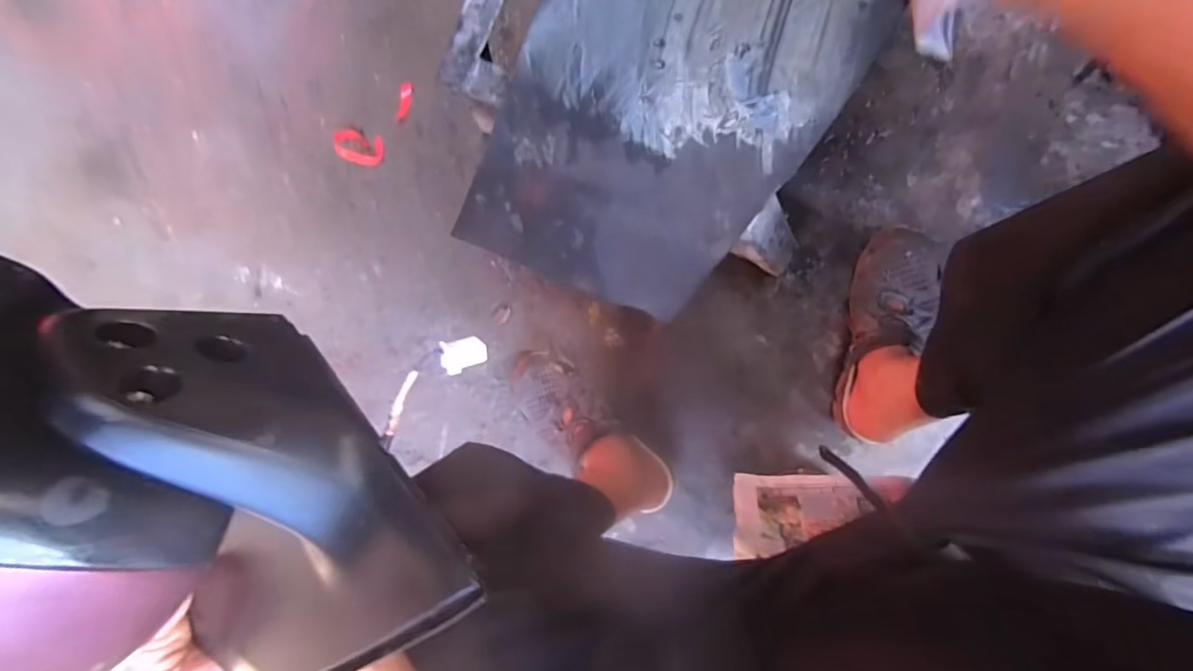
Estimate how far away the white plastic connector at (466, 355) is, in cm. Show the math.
Opposite edges: (439, 360), (487, 351)
Actual size ≈ 2.7 cm
Size in pixels = √((487 − 439)² + (360 − 351)²) = 49 px
Focal length ≈ 540 px
Distance from the camera = focal length × actual size ÷ size in pixels = 540 × 2.7 ÷ 49 = 29.8 cm
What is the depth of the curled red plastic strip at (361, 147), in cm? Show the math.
Opposite edges: (332, 140), (384, 154)
Actual size ≈ 7.7 cm
Size in pixels = √((384 − 332)² + (154 − 140)²) = 54 px
Distance from the camera = focal length × actual size ÷ size in pixels = 540 × 7.7 ÷ 54 = 77.0 cm
